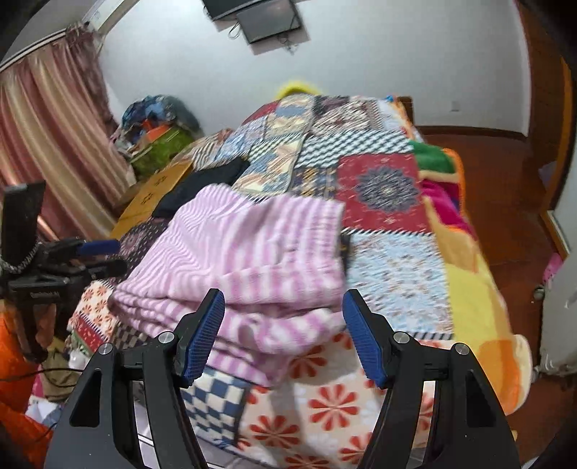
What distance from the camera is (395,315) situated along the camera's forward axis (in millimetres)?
185

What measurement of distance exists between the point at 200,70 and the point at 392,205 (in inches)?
71.28

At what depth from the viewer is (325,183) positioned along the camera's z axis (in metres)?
0.394

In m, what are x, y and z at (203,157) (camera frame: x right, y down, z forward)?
(-0.414, -0.432, 1.069)

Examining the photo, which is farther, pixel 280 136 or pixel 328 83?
pixel 328 83

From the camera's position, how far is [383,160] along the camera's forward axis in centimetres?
39.6

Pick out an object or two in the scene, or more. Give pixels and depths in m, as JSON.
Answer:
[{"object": "patchwork quilt", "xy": [379, 188], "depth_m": 0.349}]

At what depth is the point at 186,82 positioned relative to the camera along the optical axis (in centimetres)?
138.5

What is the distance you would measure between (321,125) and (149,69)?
5.969ft

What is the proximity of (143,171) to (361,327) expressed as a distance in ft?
6.722

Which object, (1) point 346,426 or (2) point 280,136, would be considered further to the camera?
(2) point 280,136

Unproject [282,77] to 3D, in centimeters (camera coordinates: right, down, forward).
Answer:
(-0.5, -119.0, 134.1)

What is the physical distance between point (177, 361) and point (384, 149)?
19.52 inches

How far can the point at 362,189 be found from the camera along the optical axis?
1.171 feet

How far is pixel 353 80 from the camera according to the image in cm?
128.0

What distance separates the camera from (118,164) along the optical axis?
150.7 centimetres

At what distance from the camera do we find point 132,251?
437 mm

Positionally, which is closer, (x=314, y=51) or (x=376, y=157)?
(x=376, y=157)
